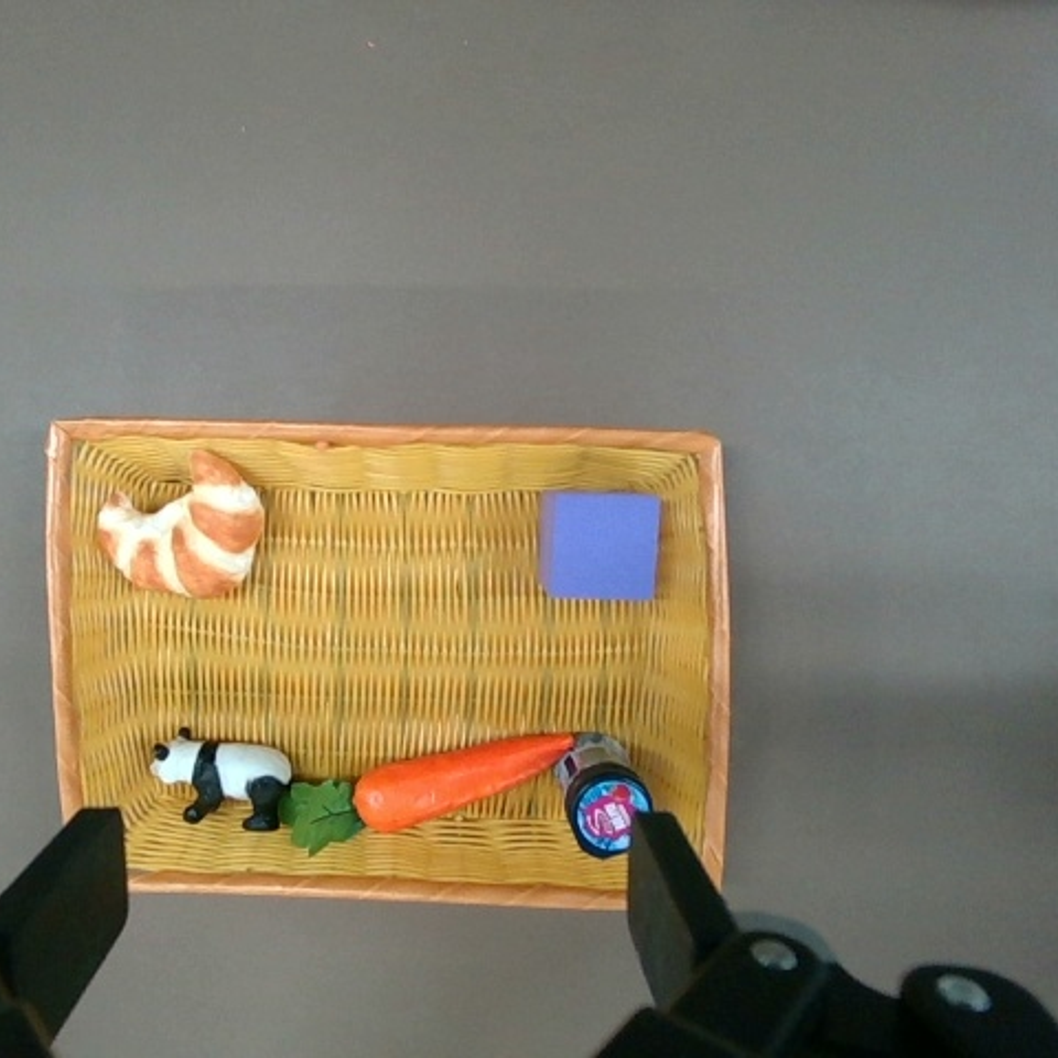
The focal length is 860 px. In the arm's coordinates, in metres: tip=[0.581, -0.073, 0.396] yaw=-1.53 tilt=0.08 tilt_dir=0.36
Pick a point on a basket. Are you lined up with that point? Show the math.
Basket: at (391, 629)
Spot straight below the gripper: (430, 623)
Gap right in the picture ≈ -0.026 m
Gap up in the picture ≈ -0.003 m
Picture right, in the arm's axes = (cos(yaw), sin(yaw)) = (cos(-1.53), sin(-1.53)) = (0.041, -0.999)
Picture up, in the arm's axes = (-sin(yaw), cos(yaw)) = (0.999, 0.041)
Move = gap right × picture right + gap up × picture up = -0.026 × (0.041, -0.999) + (-0.003) × (0.999, 0.041) = (-0.004, 0.026) m
Goal = tip + move = (0.581, -0.073) + (-0.004, 0.026) = (0.577, -0.047) m
Length of the move = √((-0.004)² + 0.026²) = 0.026 m
Lined up (within 0.02 m)? 0.026 ≥ 0.02, so no
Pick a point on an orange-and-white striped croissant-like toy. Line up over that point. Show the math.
Orange-and-white striped croissant-like toy: at (190, 549)
Spot straight below the gripper: (430, 623)
Gap right in the picture ≈ -0.142 m
Gap up in the picture ≈ 0.053 m
Picture right, in the arm's axes = (cos(yaw), sin(yaw)) = (cos(-1.53), sin(-1.53)) = (0.041, -0.999)
Picture up, in the arm's axes = (-sin(yaw), cos(yaw)) = (0.999, 0.041)
Move = gap right × picture right + gap up × picture up = -0.142 × (0.041, -0.999) + 0.053 × (0.999, 0.041) = (0.047, 0.144) m
Goal = tip + move = (0.581, -0.073) + (0.047, 0.144) = (0.628, 0.071) m
Length of the move = √(0.047² + 0.144²) = 0.151 m
Lined up to begin with (within 0.02 m)? 0.151 ≥ 0.02, so no
